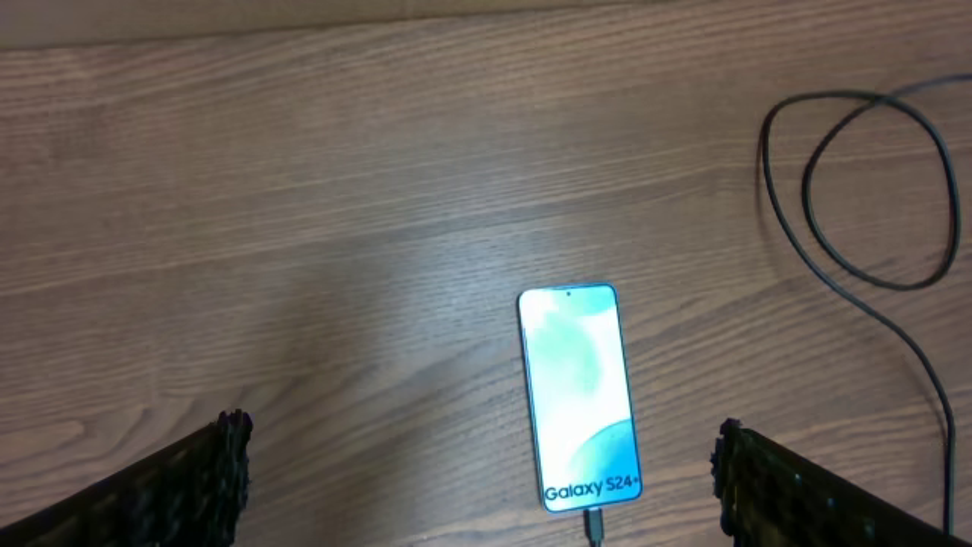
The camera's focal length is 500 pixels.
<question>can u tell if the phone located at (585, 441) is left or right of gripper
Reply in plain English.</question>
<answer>The lateral correction needed for the phone is to the right.</answer>
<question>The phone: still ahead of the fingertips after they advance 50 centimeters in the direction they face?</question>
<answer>nope</answer>
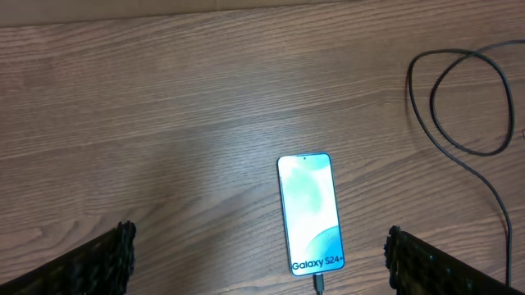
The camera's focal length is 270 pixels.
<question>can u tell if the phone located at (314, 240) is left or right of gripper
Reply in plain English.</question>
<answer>The lateral correction needed for the phone is to the right.</answer>
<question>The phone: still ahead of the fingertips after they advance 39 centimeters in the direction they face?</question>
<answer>nope</answer>
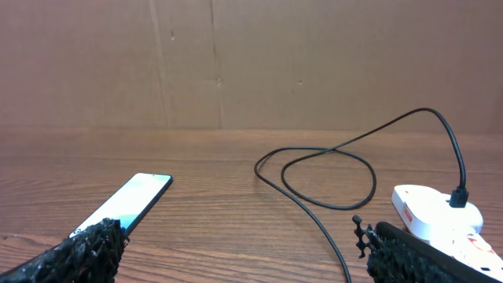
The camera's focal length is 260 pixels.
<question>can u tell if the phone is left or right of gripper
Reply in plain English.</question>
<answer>The lateral correction needed for the phone is to the left.</answer>
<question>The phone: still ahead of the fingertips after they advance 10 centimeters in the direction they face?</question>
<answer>yep</answer>
